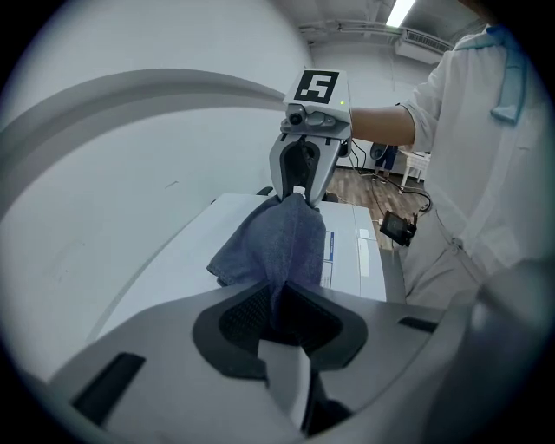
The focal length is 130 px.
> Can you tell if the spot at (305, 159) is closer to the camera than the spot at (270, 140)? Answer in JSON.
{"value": true}
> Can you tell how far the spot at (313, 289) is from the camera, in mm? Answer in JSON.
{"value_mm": 82}
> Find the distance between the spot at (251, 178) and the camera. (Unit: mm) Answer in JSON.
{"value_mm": 1116}
